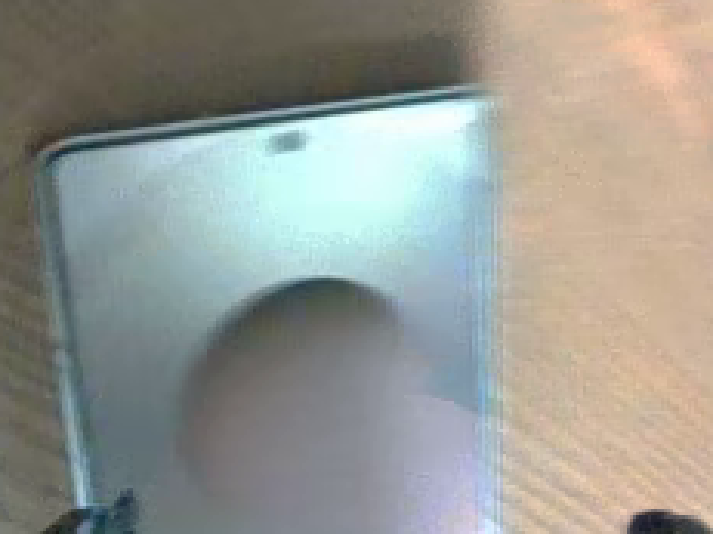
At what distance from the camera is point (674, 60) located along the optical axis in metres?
0.21

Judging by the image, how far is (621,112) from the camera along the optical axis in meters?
0.21

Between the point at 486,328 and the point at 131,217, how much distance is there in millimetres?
82

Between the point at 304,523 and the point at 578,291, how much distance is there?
0.08m

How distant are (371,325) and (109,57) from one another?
0.06 meters

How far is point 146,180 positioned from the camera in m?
0.15

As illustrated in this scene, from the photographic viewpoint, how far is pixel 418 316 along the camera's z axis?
0.18m

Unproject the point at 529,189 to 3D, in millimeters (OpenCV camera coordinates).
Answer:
(35, -16, 201)

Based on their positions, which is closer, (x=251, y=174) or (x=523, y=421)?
(x=251, y=174)

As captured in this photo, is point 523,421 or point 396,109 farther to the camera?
point 523,421

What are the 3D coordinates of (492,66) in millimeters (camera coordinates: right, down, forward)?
(26, -38, 189)

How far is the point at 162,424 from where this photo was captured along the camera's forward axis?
0.16 metres

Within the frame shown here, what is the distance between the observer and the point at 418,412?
0.19 meters

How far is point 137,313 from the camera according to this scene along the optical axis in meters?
0.16

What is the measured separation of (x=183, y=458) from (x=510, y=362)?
0.07m

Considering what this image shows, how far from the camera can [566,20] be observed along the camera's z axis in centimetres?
19.5

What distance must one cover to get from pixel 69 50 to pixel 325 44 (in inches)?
1.69

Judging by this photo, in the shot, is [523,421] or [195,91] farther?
[523,421]

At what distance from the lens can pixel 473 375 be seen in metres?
0.19

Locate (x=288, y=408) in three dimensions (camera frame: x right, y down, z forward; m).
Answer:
(-0.011, 0.024, 0.174)
